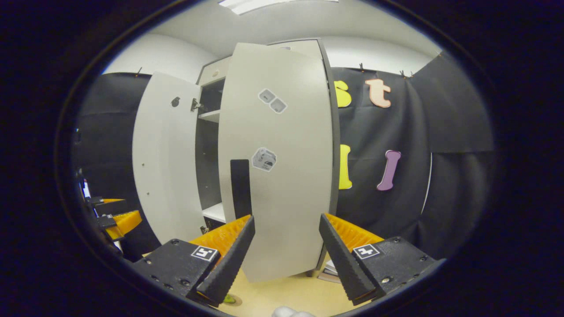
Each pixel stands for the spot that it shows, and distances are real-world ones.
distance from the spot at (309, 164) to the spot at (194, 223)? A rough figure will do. about 50 centimetres
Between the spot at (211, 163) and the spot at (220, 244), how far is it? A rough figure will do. about 55 centimetres
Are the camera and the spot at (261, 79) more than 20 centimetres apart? yes
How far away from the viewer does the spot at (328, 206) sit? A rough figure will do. about 33 centimetres
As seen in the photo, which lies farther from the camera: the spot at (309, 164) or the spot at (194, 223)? the spot at (194, 223)
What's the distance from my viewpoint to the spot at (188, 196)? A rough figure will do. about 42 centimetres
